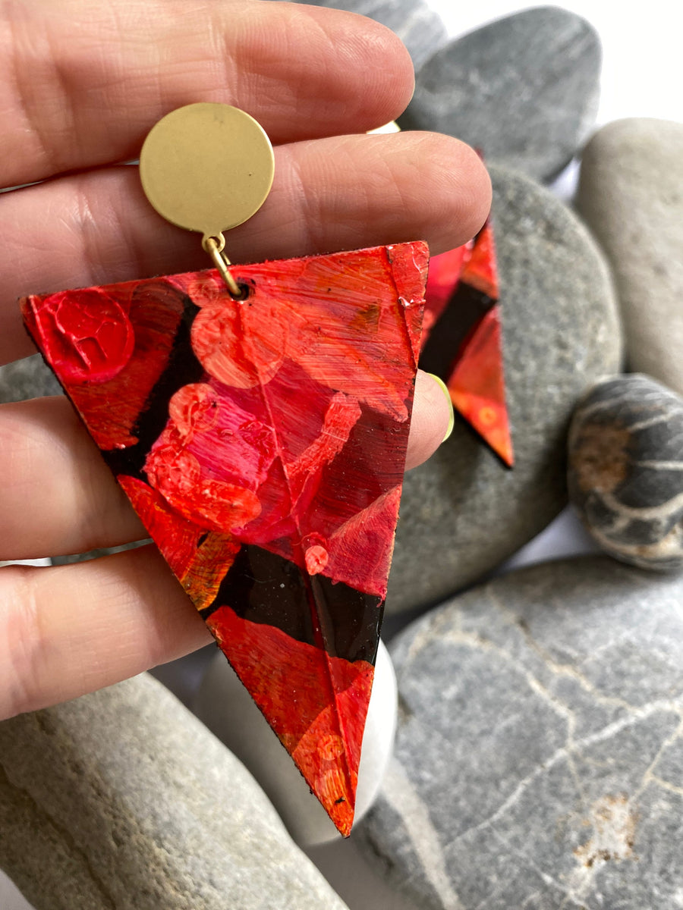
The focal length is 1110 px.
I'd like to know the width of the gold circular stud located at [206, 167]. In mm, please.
16 millimeters

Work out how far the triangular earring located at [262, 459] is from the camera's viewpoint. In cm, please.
12.8 centimeters

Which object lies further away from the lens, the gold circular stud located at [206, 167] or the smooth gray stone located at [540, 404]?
the smooth gray stone

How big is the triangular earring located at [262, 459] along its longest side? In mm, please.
85 millimeters

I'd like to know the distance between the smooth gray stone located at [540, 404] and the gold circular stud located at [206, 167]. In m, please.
0.075 meters

